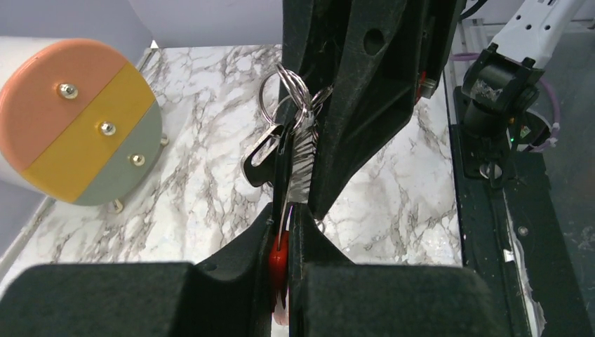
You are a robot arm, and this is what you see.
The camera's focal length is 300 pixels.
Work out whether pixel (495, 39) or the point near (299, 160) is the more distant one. Pixel (495, 39)
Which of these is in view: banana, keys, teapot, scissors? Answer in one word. Keys
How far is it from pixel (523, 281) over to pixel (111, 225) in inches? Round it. 24 inches
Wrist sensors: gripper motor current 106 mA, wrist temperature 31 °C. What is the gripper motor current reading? The gripper motor current is 106 mA.
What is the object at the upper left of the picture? A round disc with orange, yellow and grey-green stripes
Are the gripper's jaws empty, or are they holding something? They are holding a bunch of keys on a ring.
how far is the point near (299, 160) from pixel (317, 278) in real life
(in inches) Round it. 4 inches
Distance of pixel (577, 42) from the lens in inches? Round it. 23 inches
